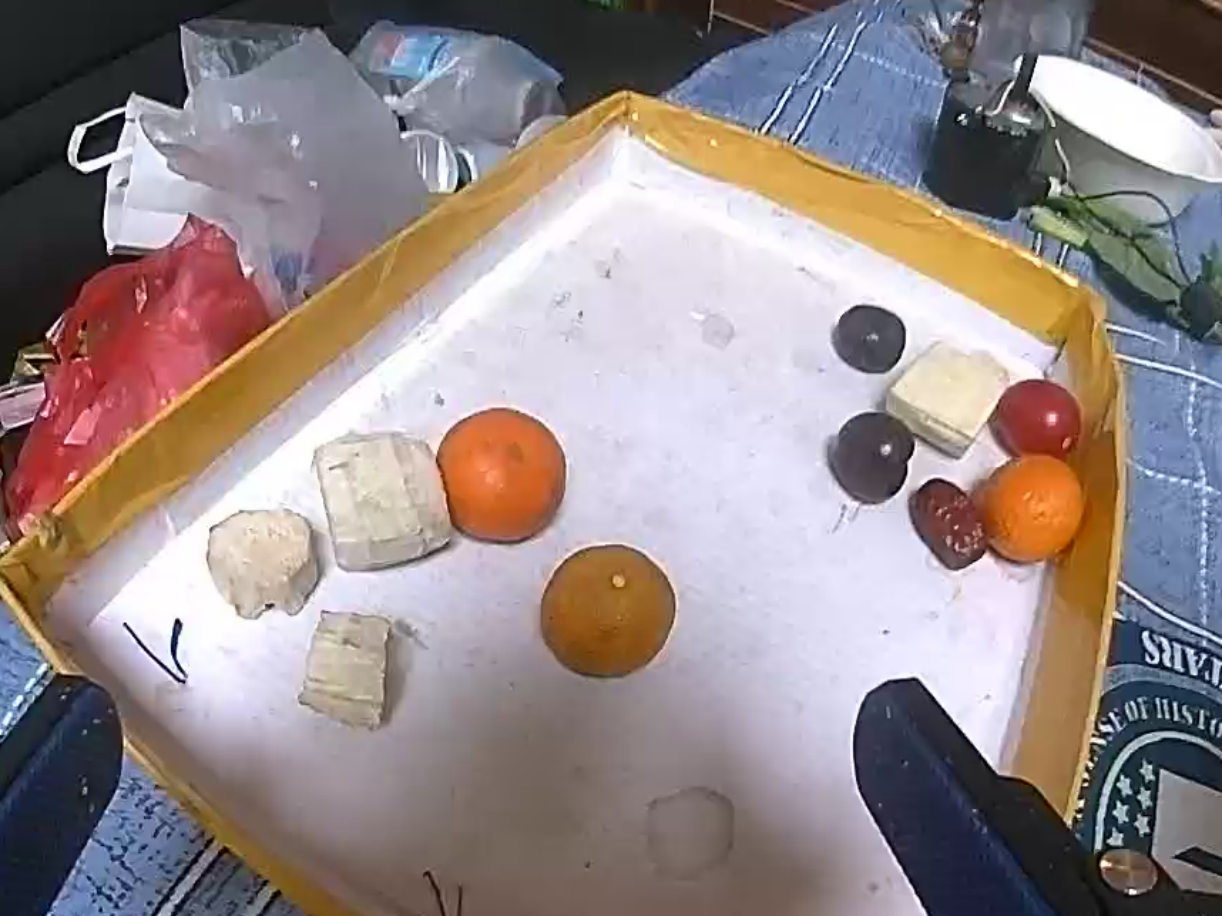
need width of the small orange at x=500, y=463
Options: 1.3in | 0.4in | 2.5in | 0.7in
1.3in
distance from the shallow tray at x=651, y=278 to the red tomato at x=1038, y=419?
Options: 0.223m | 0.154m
0.154m
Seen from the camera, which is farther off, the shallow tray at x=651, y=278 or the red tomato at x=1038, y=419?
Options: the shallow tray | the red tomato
the shallow tray
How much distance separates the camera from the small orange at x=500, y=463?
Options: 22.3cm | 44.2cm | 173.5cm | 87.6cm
22.3cm
